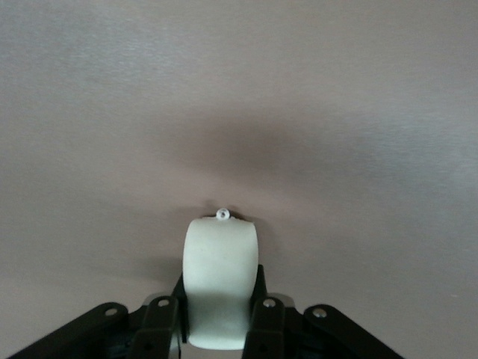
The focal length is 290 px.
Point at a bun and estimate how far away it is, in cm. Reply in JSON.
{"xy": [220, 277], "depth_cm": 12.8}
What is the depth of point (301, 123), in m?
0.14
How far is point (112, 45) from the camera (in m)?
0.13
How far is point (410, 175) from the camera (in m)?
0.15
